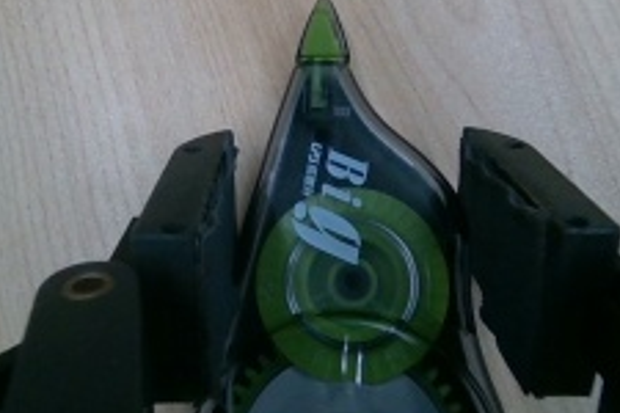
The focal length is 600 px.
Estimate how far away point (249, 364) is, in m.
0.072
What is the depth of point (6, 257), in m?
0.109
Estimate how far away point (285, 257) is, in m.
0.077
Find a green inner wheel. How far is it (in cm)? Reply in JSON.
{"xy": [351, 315], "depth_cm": 7.4}
